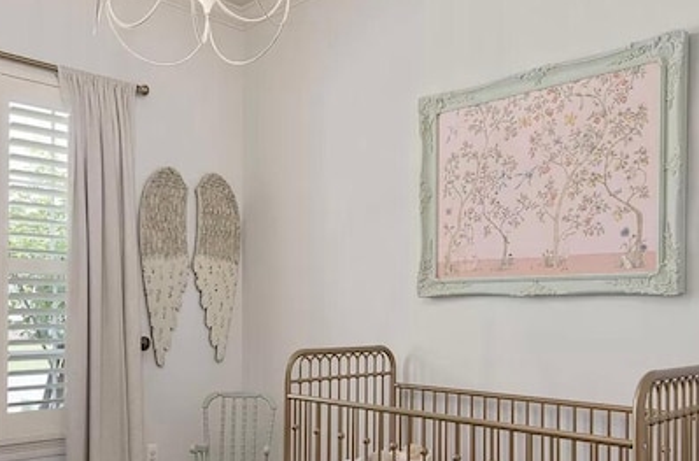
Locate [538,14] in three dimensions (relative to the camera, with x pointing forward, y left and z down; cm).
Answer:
(284, -72, -83)

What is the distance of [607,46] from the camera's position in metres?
2.64

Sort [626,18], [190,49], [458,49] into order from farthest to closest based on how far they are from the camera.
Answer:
[190,49]
[458,49]
[626,18]

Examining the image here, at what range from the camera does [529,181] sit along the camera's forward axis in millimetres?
2775

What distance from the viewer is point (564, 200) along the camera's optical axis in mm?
2673

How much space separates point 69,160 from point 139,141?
1.41 feet

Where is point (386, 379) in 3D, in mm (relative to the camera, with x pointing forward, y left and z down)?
(3199, -165, 684)

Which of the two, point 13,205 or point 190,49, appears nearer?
point 13,205

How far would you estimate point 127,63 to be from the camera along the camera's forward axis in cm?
351

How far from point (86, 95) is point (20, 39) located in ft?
1.22

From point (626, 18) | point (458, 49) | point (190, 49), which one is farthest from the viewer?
point (190, 49)

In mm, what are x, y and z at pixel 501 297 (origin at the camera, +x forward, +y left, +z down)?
(2842, -600, 268)

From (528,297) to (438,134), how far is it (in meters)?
0.81

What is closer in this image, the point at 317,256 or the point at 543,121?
the point at 543,121

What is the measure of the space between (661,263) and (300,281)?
1.80m

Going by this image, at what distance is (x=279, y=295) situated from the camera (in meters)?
3.78

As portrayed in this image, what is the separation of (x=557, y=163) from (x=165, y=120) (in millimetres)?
2023

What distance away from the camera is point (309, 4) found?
3.77 metres

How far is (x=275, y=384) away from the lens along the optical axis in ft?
12.3

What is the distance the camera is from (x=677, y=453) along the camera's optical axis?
1.98m

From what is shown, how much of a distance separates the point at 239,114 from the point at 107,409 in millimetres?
1828

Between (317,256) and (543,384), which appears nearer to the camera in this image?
(543,384)

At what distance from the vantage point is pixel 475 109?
2964 millimetres
